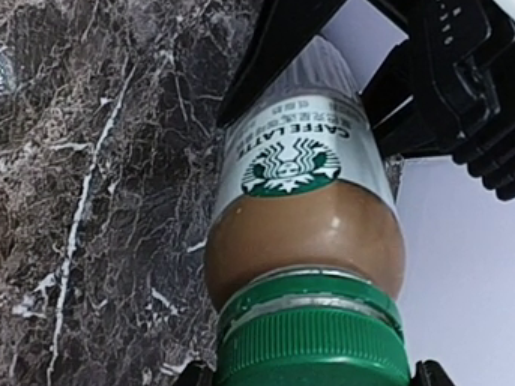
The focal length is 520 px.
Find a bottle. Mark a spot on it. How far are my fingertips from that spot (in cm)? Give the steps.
Where the fingertips would meet: pixel (313, 385), depth ≈ 9.4 cm
Bottle: pixel (304, 244), depth ≈ 10.6 cm
Forward = object depth - fingertip depth = 10.6 - 9.4 = 1.2 cm
Right of the fingertips ≈ -0.2 cm
Down from the fingertips ≈ -2.7 cm
Straight-line distance = sqrt(forward^2 + right^2 + down^2) = sqrt(1.2^2 + (-0.2)^2 + (-2.7)^2) = 3.0 cm
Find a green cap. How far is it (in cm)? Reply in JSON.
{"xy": [314, 377], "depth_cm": 8.2}
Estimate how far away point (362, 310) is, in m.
0.093
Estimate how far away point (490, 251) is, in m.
0.750
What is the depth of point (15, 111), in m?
0.330
